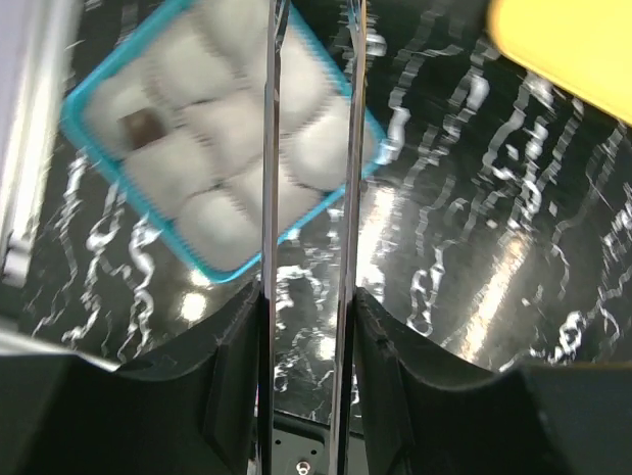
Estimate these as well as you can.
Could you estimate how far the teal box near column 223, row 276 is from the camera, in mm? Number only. 338
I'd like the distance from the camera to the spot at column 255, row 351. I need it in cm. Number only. 11.6
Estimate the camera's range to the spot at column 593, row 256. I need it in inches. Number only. 15.3
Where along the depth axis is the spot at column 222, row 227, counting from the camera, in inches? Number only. 13.5
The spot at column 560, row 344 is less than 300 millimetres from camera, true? No.
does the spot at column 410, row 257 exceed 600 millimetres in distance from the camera No.
